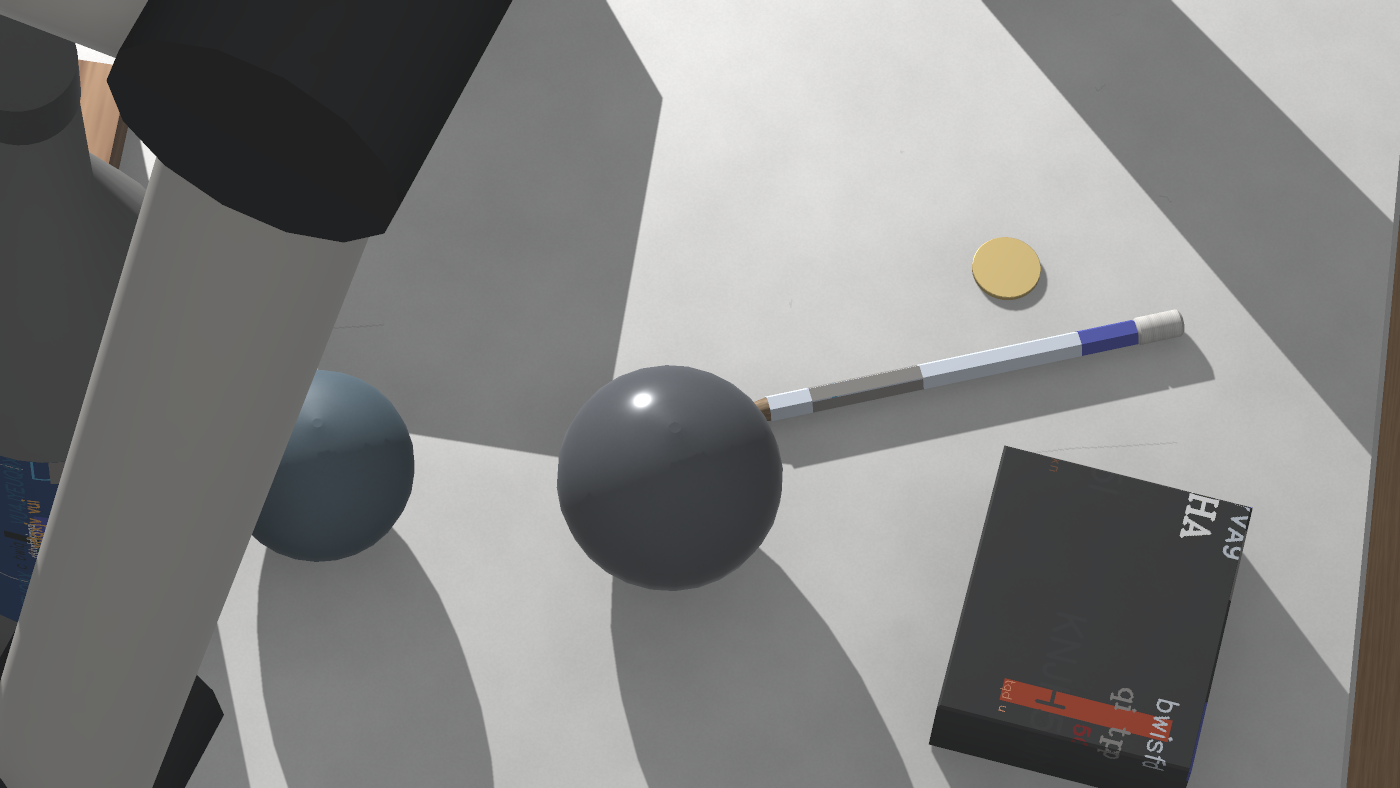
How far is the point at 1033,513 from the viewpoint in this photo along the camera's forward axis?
1.637 m

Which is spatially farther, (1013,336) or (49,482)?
(1013,336)

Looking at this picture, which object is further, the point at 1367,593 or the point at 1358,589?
the point at 1367,593

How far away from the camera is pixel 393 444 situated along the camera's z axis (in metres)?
1.617

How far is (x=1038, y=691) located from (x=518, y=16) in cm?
28.7

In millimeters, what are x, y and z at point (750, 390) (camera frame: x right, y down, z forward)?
(15, -1, 1683)

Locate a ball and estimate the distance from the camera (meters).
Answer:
(669, 478), 1.597 meters

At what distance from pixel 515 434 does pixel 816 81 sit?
15.6cm

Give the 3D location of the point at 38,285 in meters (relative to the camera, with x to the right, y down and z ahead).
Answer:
(-0.172, -0.028, 1.436)

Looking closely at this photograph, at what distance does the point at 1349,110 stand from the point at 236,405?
65.0 cm

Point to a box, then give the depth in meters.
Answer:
[1090, 625], 1.621 meters

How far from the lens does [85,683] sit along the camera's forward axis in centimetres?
133.8

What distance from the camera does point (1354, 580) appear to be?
1.664m

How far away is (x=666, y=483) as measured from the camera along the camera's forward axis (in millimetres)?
1597

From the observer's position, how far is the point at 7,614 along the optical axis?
62.60 inches

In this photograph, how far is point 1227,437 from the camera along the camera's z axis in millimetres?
1684

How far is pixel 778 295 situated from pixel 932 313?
4.8 cm

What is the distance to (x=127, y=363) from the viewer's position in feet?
3.868

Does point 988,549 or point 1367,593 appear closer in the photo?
point 988,549
